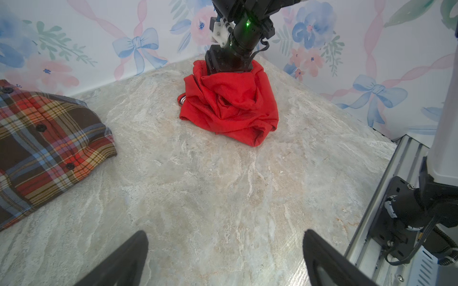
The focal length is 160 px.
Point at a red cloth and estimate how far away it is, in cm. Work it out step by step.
Location: (229, 104)
Endpoints: (185, 95), (276, 106)
Apparent size = sqrt((276 - 185)^2 + (106 - 95)^2) = 92 px
Actual size ≈ 24.6 cm
Distance from the camera = focal length * actual size / apparent size = 160 * 24.6 / 92 = 42.8 cm
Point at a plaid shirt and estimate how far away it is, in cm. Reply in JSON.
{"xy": [56, 140], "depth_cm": 28.6}
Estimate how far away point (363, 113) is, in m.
0.587
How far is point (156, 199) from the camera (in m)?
0.324
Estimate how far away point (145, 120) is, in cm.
43.4
